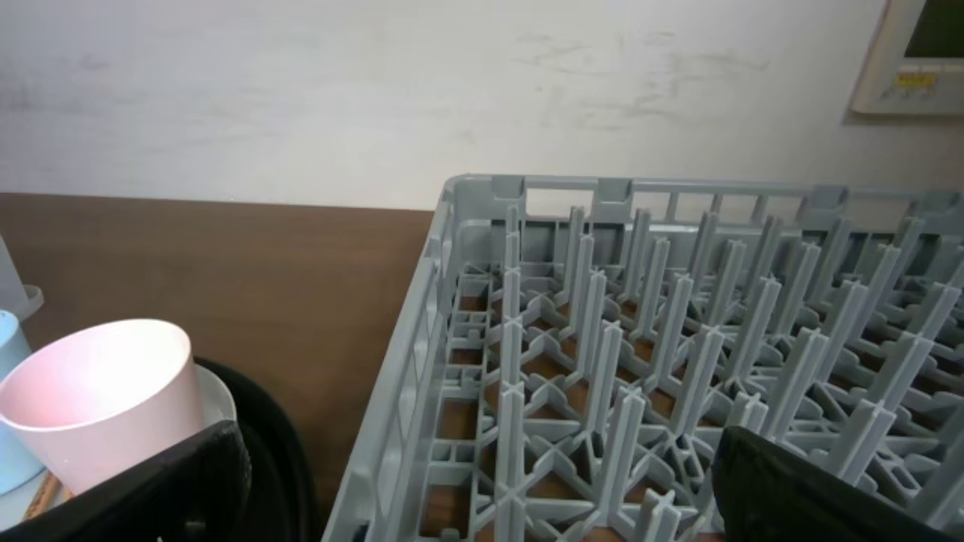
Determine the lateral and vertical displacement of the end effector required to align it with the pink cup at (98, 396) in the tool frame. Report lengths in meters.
left by 0.204, down by 0.099
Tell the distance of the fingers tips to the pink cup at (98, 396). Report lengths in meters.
0.264
